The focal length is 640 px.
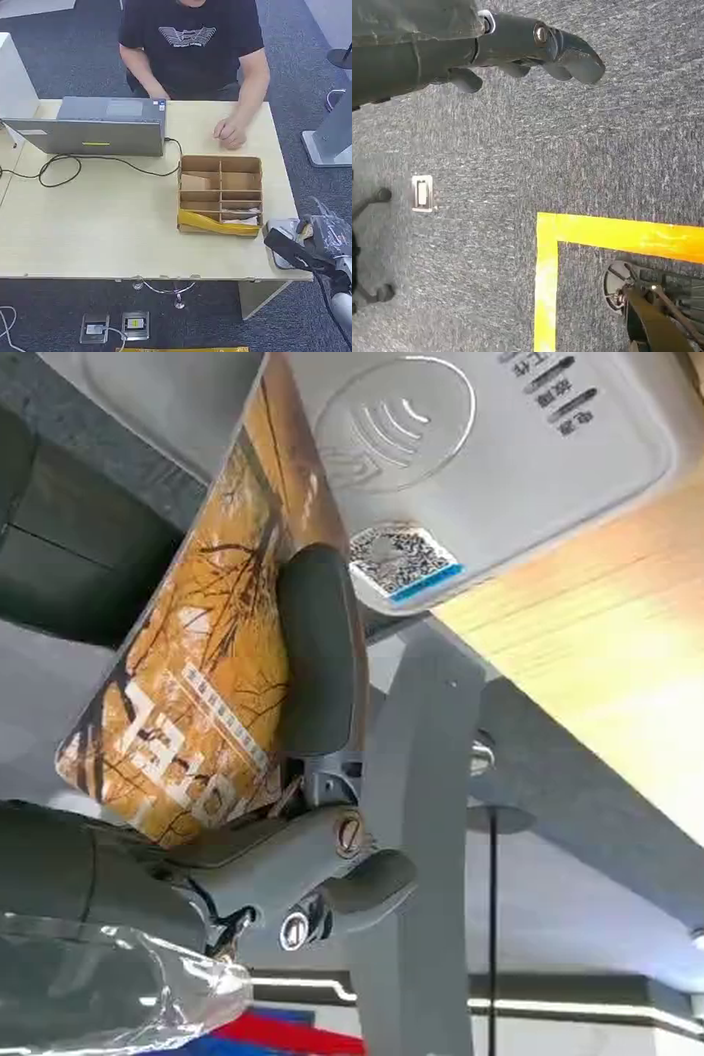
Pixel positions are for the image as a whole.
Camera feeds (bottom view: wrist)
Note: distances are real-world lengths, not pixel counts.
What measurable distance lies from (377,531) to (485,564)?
2.7 cm

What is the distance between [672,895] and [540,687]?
112.94 inches

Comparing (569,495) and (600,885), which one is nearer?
(569,495)

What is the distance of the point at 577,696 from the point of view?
251 millimetres

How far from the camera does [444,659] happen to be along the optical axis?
1.46 meters

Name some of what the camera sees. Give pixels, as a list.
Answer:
- card (203, 666)

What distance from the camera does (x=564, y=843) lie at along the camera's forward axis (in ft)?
7.72

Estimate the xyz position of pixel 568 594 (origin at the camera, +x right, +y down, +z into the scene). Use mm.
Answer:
(67, -34, 205)

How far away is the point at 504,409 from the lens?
0.390ft

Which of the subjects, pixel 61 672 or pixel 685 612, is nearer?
pixel 685 612

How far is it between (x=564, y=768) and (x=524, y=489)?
1856 millimetres

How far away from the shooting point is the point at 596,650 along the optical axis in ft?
0.74

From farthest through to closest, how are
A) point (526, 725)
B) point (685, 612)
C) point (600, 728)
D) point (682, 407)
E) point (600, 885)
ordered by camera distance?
1. point (600, 885)
2. point (526, 725)
3. point (600, 728)
4. point (685, 612)
5. point (682, 407)

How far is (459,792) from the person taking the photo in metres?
1.36

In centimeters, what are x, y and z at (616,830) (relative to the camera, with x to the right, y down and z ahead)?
(87.4, 42.3, 219.7)

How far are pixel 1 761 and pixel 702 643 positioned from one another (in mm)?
2692

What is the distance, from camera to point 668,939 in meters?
3.26

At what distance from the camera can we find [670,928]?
3096 millimetres
